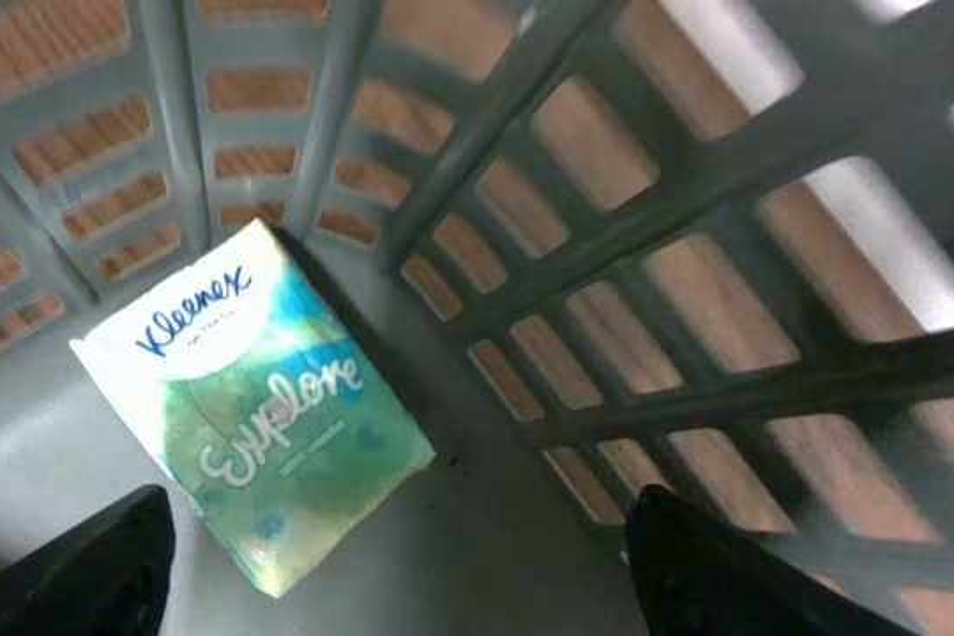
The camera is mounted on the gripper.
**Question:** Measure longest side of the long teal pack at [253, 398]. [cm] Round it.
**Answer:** The estimated length of the long teal pack at [253, 398] is 7 cm.

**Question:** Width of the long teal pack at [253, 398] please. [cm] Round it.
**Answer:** The long teal pack at [253, 398] is roughly 5 cm across.

